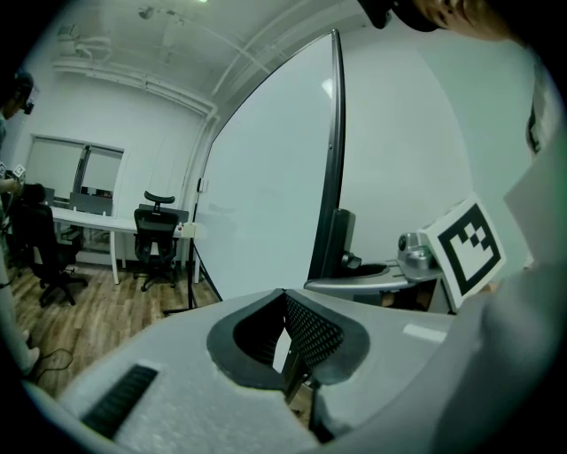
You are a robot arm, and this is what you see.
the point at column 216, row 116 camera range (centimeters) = 203.7
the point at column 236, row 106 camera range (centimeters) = 241.3
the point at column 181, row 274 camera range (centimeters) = 178.8
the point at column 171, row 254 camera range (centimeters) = 142.7
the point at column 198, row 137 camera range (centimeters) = 198.9
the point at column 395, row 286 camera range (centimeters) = 8.9
